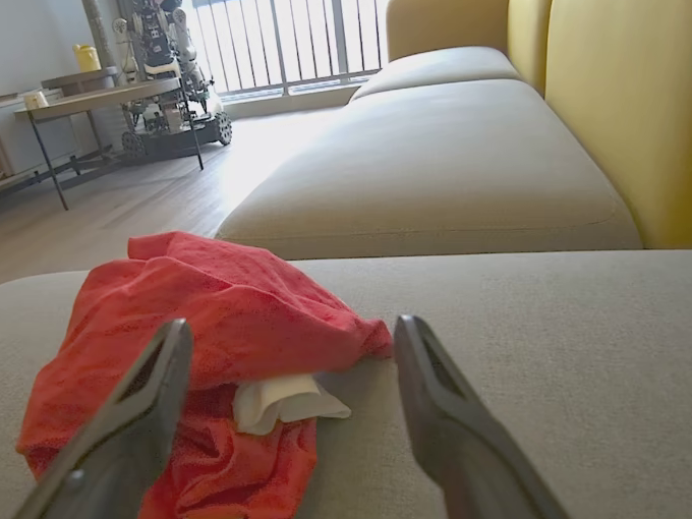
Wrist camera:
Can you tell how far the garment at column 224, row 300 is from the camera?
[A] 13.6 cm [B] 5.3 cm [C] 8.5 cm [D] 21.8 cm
D
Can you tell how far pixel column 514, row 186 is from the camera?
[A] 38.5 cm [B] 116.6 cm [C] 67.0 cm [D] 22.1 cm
C
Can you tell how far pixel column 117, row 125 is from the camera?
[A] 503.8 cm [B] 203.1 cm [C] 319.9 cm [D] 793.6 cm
C
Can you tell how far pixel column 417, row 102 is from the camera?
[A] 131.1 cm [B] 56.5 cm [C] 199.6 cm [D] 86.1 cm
A
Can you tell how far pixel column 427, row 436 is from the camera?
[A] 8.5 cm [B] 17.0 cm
A
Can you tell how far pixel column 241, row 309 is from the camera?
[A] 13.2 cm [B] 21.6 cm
B
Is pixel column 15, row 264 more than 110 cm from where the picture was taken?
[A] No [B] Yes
B
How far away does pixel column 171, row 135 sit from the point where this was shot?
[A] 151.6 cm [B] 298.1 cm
B
